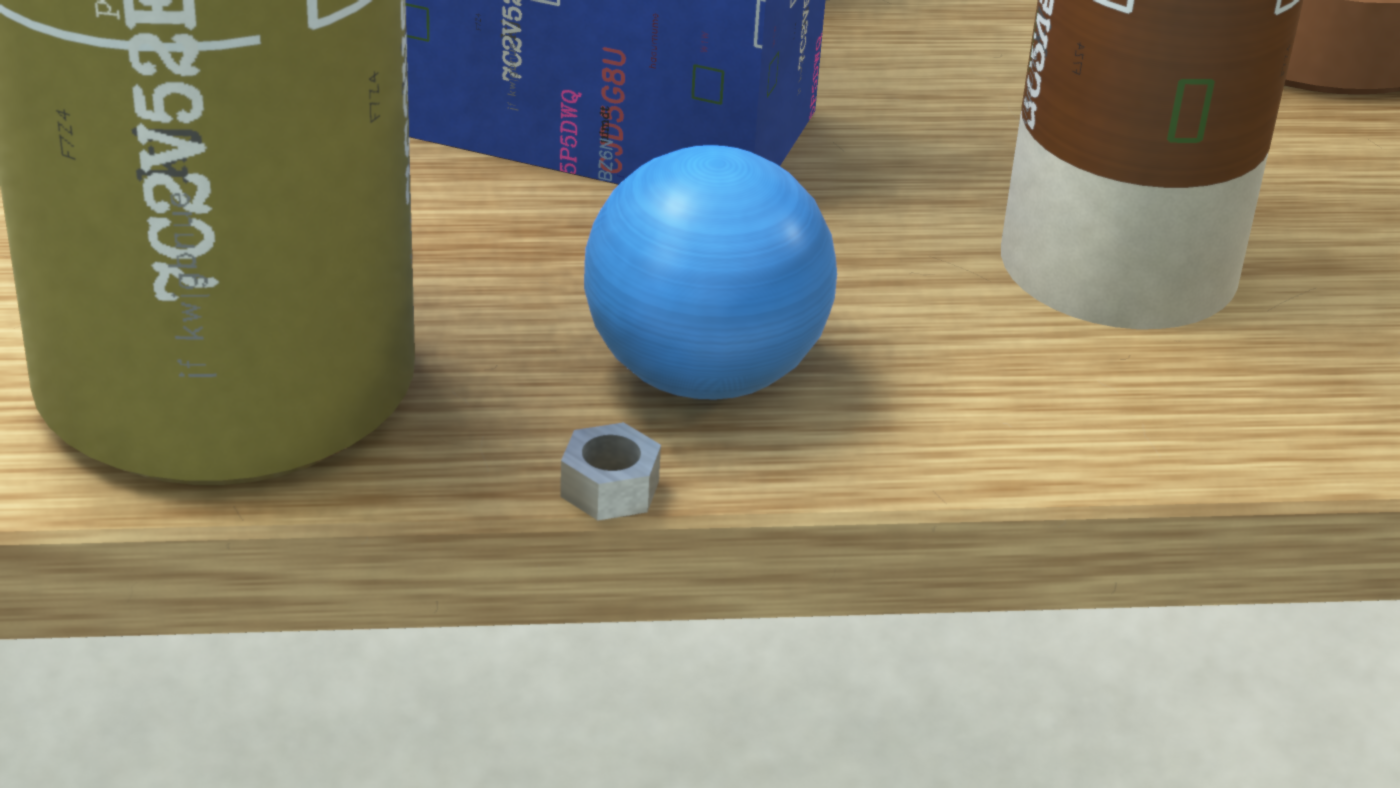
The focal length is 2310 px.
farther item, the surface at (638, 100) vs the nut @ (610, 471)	the surface at (638, 100)
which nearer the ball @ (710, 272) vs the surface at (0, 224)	the ball @ (710, 272)
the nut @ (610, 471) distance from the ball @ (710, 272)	0.047 m
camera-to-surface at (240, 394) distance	0.474 m
